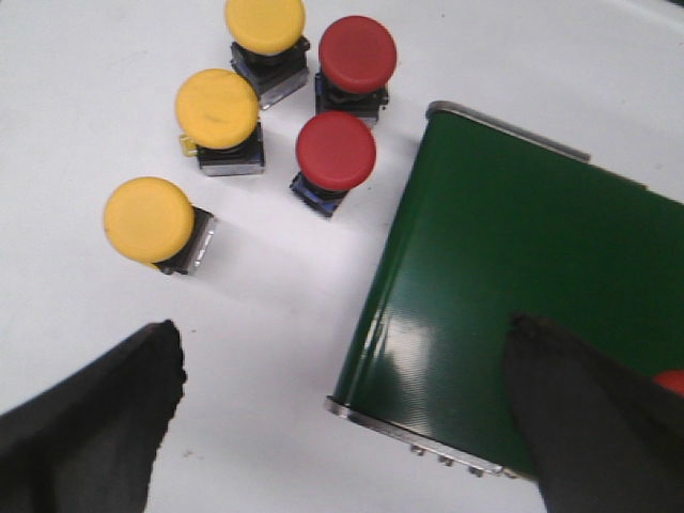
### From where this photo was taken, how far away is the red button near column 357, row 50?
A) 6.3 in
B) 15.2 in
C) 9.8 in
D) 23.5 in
C

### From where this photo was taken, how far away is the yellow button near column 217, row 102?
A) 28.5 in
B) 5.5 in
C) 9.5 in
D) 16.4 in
C

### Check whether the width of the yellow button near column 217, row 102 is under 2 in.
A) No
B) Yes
B

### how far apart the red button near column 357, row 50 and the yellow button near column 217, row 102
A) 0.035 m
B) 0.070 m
B

